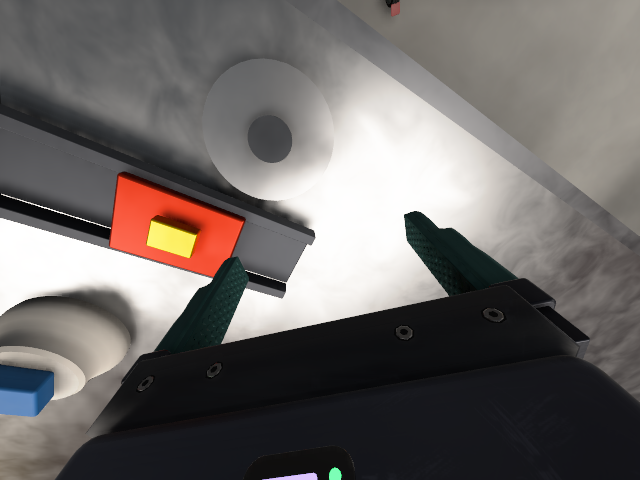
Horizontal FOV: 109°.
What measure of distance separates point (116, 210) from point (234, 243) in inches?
4.10

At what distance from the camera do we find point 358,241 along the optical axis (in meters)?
0.293

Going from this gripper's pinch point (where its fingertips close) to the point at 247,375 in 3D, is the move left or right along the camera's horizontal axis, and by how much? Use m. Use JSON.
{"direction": "left", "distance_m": 0.019}

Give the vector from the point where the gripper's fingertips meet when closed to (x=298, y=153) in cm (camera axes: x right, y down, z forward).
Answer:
(-2.0, -8.3, 5.2)

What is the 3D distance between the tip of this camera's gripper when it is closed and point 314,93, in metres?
0.128

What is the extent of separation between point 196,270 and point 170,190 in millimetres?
86

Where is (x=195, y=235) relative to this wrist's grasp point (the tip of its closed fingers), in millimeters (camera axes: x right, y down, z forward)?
(-117, -10, 61)

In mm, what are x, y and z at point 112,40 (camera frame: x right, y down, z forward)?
(-162, -156, 179)

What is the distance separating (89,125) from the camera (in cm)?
20.3

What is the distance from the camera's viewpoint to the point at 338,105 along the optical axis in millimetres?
218

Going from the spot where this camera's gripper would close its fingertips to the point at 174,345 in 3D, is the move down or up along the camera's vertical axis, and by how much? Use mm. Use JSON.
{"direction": "down", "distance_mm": 37}

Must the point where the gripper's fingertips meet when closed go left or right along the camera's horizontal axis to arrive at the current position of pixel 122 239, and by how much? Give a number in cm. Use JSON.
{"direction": "left", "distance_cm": 19.0}

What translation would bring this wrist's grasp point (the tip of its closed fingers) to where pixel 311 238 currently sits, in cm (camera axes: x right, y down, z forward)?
(-1.0, -0.7, 9.9)

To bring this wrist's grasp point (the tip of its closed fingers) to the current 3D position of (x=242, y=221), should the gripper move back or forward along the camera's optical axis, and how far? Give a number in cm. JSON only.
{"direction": "forward", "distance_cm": 7.2}

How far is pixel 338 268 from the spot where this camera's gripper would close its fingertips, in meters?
0.163

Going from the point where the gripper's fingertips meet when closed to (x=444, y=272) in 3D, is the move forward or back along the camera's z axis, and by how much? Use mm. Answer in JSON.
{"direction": "back", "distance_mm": 52}

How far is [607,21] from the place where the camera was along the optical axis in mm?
930

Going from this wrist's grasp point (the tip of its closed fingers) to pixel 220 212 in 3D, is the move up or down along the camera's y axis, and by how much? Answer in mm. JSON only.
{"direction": "up", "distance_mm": 32}

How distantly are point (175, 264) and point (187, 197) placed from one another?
7.6 cm

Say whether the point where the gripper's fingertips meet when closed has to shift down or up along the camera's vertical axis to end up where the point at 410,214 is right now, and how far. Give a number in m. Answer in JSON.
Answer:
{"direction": "up", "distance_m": 0.021}
